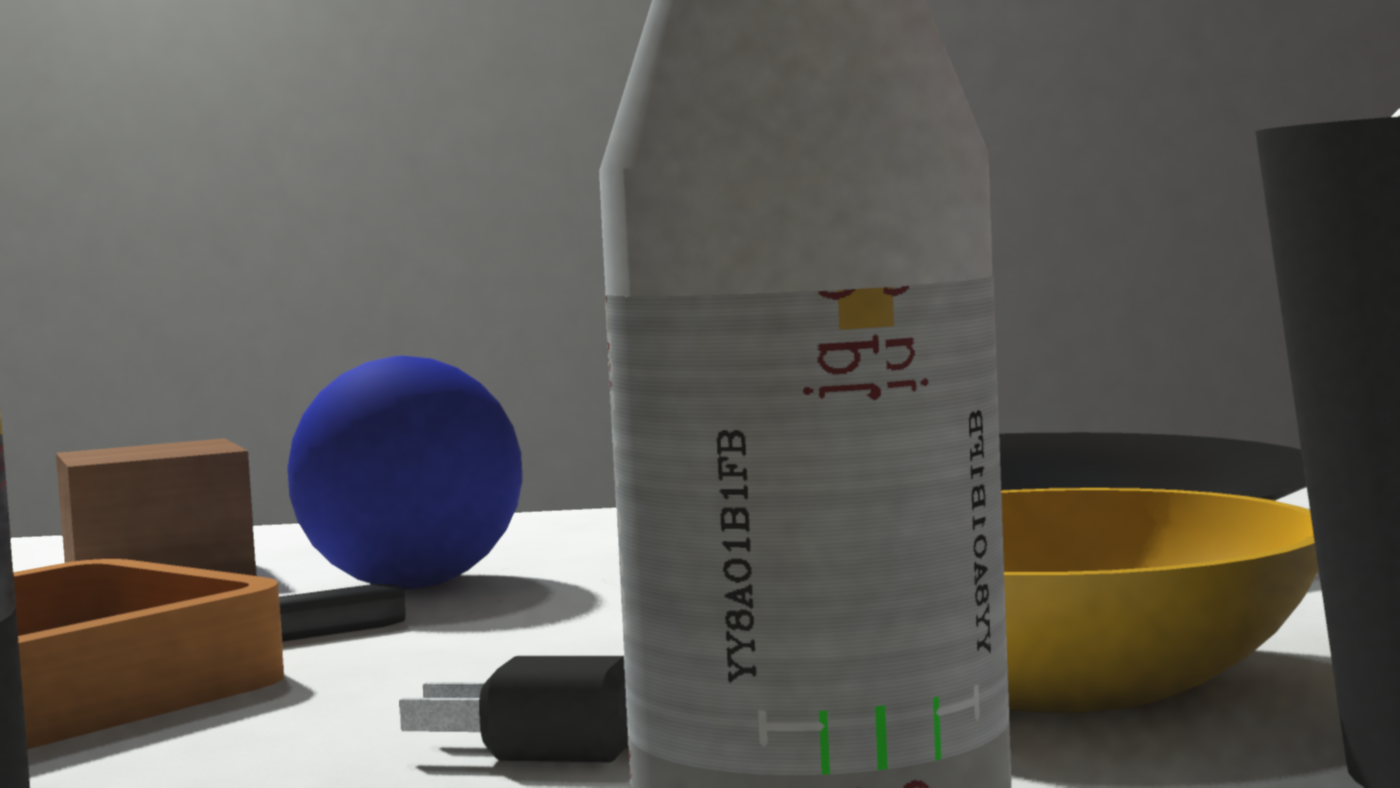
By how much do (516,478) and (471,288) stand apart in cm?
279.4

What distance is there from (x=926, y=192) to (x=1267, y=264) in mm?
3549

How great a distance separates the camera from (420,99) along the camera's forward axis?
328.3 centimetres

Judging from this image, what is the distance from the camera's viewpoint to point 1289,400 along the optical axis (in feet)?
11.981

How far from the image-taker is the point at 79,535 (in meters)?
0.575

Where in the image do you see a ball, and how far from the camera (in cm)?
(404, 472), 53.1 cm

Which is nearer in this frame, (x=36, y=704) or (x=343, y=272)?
(x=36, y=704)

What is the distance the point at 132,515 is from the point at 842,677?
397 millimetres

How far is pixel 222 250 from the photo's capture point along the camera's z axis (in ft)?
10.614

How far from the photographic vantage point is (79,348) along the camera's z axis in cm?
320.1

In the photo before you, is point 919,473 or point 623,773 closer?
point 919,473

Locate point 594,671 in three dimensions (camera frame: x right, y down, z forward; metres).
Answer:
(-0.020, 0.052, 0.371)

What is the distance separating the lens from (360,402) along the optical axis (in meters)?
0.539

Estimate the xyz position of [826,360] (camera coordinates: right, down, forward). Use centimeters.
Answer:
(1.5, -0.4, 22.6)

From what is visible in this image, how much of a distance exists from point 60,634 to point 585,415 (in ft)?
9.754

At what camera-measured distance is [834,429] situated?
8.92 inches

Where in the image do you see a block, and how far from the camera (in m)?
(159,505), 0.583 m

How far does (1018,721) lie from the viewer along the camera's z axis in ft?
1.273
